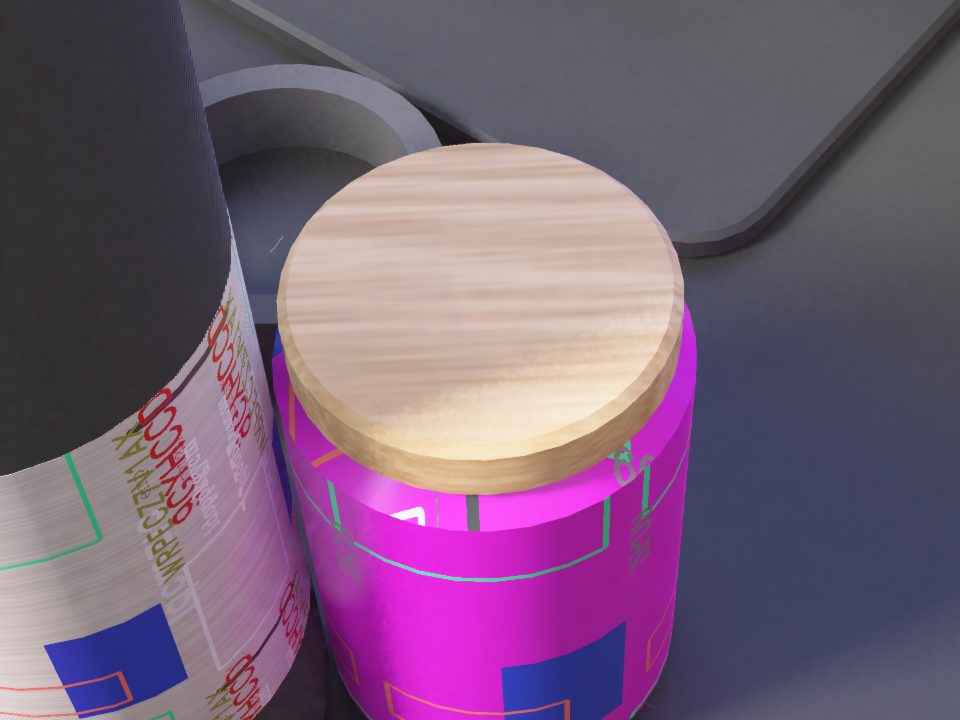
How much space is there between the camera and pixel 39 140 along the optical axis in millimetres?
236

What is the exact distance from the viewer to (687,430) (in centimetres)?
34.6

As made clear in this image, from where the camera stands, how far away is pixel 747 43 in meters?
0.54

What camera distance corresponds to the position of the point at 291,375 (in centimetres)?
32.9

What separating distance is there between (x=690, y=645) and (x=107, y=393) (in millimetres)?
196

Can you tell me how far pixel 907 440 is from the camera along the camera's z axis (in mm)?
462

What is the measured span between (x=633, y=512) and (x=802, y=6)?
0.848ft

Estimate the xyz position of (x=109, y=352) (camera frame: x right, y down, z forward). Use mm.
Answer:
(-56, -1, 272)

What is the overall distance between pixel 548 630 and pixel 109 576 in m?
0.09

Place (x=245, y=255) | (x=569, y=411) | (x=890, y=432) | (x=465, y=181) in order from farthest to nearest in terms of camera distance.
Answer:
(x=245, y=255)
(x=890, y=432)
(x=465, y=181)
(x=569, y=411)

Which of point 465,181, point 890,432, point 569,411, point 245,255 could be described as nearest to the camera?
point 569,411

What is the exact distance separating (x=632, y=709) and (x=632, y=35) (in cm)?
22.1

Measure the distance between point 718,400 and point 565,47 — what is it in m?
0.13

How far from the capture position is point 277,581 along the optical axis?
0.36 metres

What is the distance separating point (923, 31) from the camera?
1.764ft

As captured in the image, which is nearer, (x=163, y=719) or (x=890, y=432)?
(x=163, y=719)

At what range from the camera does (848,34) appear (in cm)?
53.8

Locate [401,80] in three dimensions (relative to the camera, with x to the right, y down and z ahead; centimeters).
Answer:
(-2.3, -8.3, 53.4)

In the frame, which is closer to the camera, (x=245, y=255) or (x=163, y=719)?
(x=163, y=719)

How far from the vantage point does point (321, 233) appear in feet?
1.12

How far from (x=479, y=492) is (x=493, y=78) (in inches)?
9.44

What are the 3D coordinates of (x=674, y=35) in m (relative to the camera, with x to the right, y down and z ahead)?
(0.058, -0.097, 0.541)

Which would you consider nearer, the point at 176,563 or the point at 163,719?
the point at 176,563
